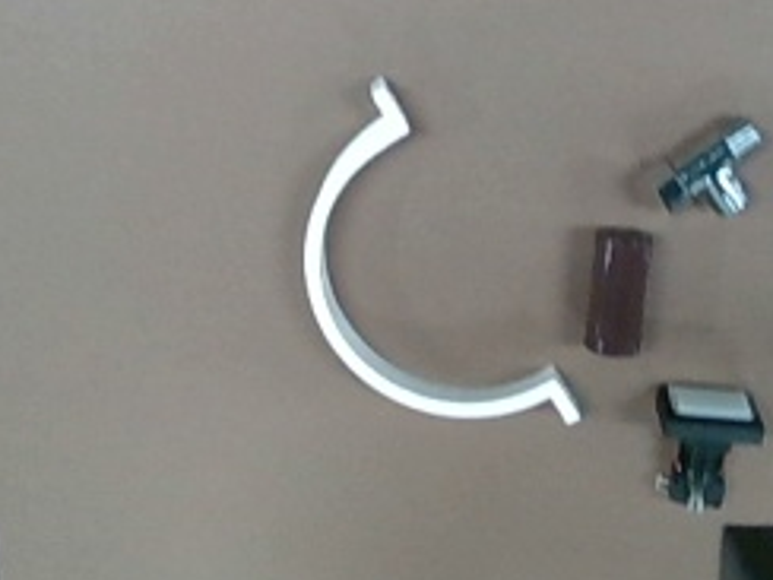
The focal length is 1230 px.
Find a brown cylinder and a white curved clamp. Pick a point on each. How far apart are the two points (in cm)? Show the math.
Brown cylinder: pixel (619, 290), depth ≈ 61.1 cm
White curved clamp: pixel (419, 394), depth ≈ 62.6 cm
Gap in the image plane ≈ 11.4 cm
Depth gap = 62.6 - 61.1 = 1.5 cm
Distance = √(gap in the image plane² + depth gap²) = √(11.4² + 1.5²) = 11.5 cm
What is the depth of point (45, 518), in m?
0.664
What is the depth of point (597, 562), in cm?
66.3
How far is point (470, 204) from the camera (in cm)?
63.0
